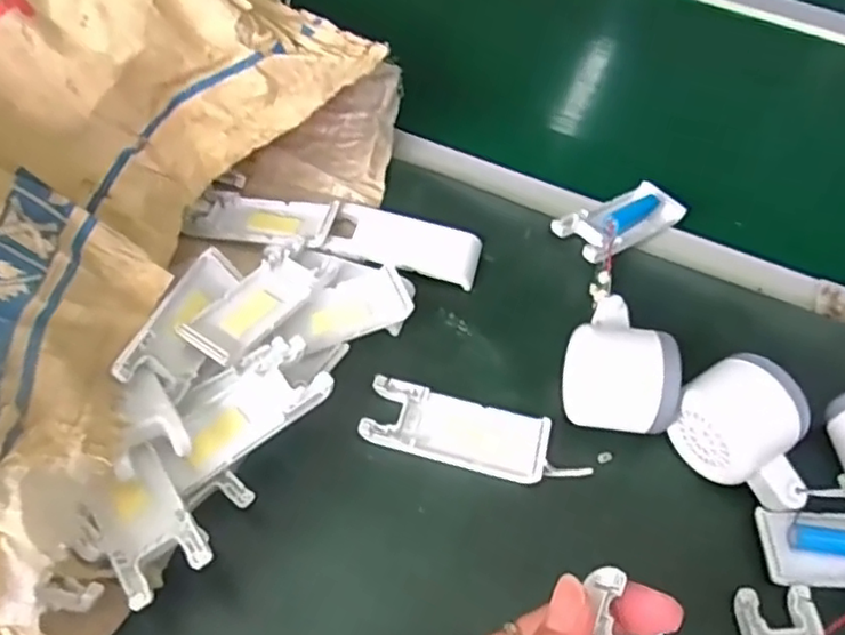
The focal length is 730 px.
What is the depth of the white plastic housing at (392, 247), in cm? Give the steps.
Opposite edges: (334, 223), (478, 263)
True size ≈ 10.0 cm
Apparent size = √((478 − 334)² + (263 − 223)²) = 149 px
Depth = focal length × true size / apparent size = 730 × 10.0 / 149 = 49.0 cm
